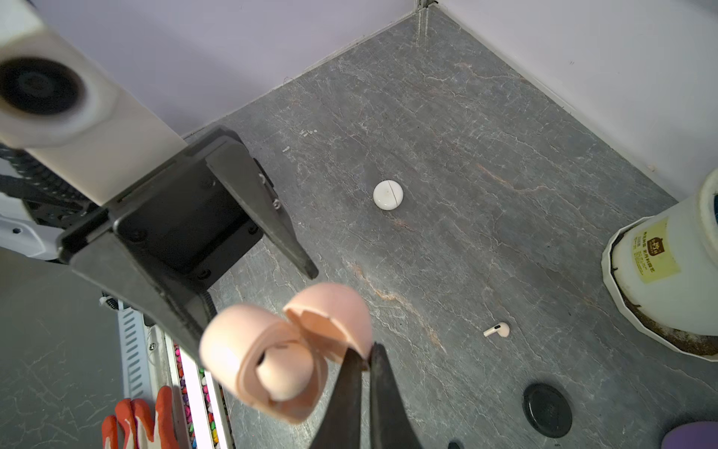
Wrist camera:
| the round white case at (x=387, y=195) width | 2.0 inches. |
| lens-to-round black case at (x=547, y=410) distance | 11.3 inches. |
